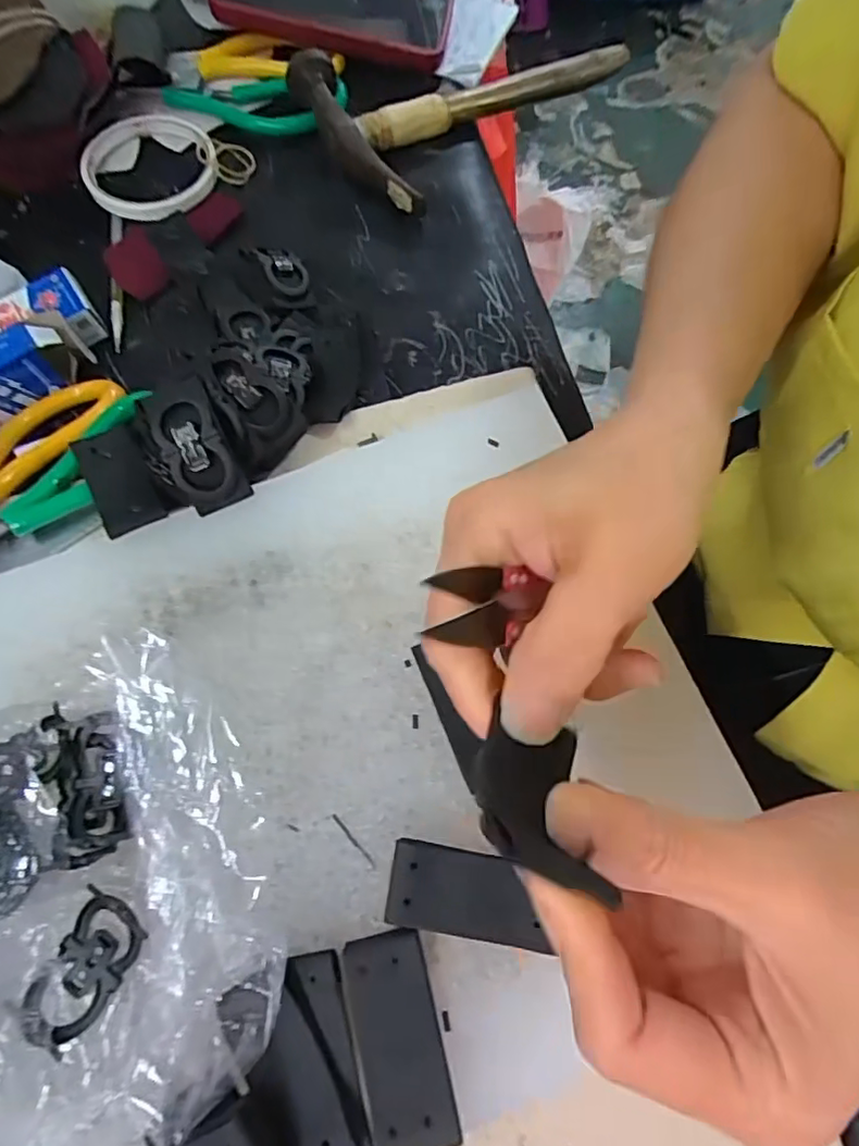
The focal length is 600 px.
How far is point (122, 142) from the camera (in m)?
0.393
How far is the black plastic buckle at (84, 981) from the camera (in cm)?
21.2
